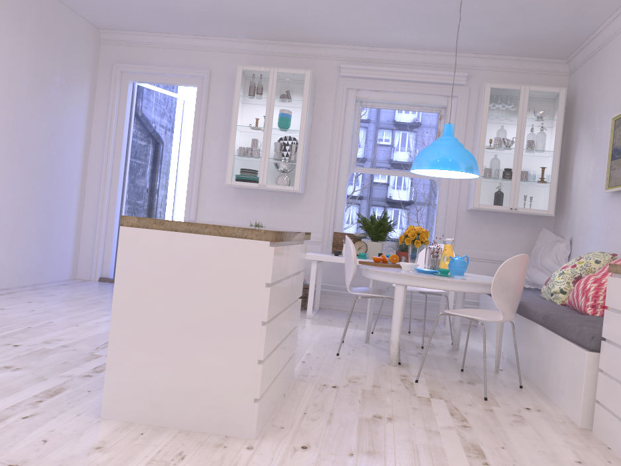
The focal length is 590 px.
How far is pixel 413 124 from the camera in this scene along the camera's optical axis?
6.67 metres

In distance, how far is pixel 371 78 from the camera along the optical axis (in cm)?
658

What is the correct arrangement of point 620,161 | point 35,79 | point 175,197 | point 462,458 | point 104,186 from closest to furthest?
point 462,458, point 620,161, point 35,79, point 104,186, point 175,197

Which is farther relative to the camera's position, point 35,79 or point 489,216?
point 489,216

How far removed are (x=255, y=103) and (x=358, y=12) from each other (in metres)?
1.48

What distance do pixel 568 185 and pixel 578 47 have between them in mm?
1373

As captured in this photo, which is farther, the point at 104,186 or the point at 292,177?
the point at 104,186

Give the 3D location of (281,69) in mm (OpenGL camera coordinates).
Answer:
(-310, 1746, -6307)

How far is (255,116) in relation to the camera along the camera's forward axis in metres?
6.34

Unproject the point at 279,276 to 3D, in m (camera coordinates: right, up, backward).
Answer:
(-0.13, -0.19, -2.57)

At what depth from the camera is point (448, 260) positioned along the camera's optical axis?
181 inches

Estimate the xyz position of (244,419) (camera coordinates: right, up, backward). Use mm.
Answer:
(-264, -751, -2389)

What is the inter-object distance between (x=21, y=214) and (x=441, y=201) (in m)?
4.34

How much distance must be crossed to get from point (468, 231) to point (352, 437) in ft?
14.1

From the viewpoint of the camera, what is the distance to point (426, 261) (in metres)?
4.60

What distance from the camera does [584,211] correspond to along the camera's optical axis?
543 centimetres

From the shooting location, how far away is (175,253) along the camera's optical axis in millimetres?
2427

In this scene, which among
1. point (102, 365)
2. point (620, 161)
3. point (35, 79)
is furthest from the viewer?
point (35, 79)

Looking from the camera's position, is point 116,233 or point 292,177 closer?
point 292,177

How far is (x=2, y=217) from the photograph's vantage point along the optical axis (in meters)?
5.54

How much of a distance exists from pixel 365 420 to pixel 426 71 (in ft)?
15.0

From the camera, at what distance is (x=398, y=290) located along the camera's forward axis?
398 cm

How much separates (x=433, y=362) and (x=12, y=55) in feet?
15.0
